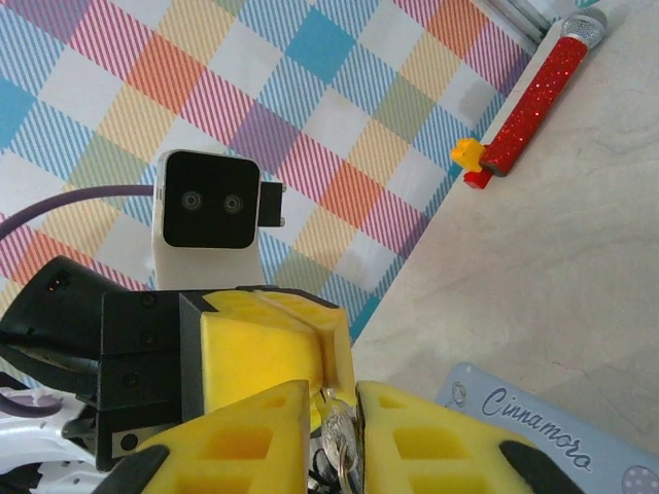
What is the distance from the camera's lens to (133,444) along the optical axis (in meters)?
0.154

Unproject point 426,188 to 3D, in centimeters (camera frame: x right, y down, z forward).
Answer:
(18.5, -10.8, 73.2)

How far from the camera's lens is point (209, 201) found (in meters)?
0.179

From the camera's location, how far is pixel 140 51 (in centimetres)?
60.0

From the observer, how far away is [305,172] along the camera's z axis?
2.234ft

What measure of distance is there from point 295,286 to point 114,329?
1.834 ft

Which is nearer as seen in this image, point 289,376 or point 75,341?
point 289,376

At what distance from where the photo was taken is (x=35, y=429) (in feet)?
0.984

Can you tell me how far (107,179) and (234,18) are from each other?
31.7cm

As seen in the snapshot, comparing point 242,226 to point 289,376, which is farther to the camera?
point 242,226

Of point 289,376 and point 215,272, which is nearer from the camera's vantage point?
point 289,376

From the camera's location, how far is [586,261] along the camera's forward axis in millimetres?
363

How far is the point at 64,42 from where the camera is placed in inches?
22.75

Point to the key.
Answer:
(340, 449)

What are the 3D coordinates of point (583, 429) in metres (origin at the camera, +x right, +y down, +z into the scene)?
(0.141, 0.099, 0.218)

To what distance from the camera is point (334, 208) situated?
70.1 centimetres

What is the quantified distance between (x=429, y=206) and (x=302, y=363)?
0.671 m

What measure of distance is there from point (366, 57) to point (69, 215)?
0.537 metres
